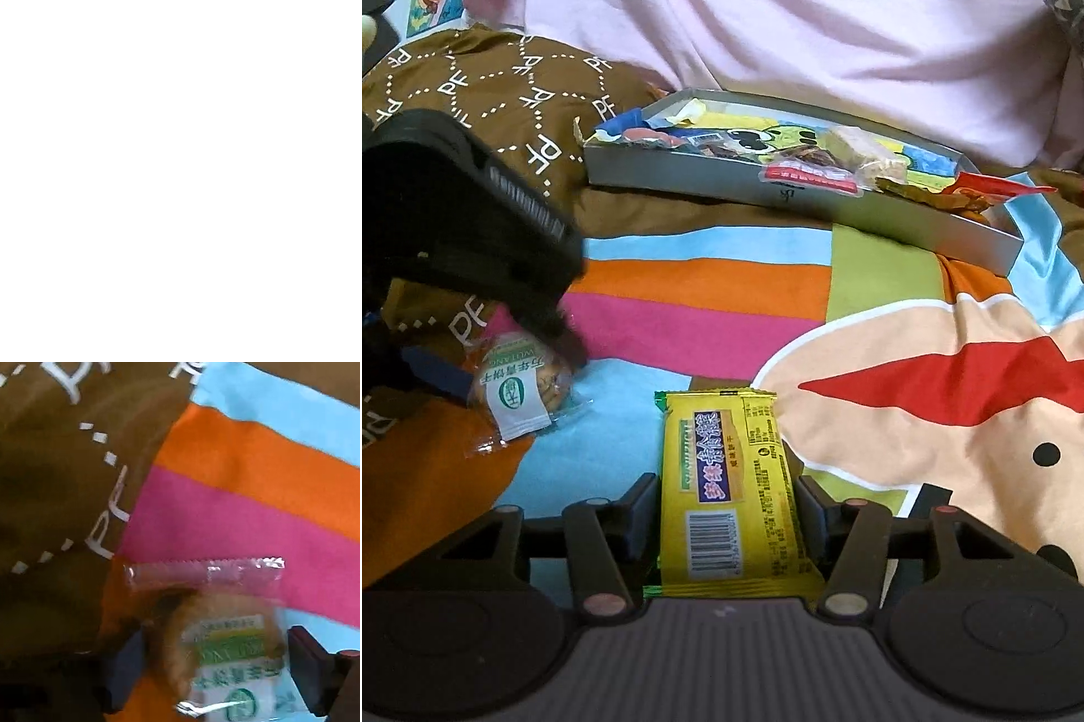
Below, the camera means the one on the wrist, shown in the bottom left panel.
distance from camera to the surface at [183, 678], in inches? Its depth is about 5.4 in.
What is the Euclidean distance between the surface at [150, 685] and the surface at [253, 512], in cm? Estimated: 8.3 cm.
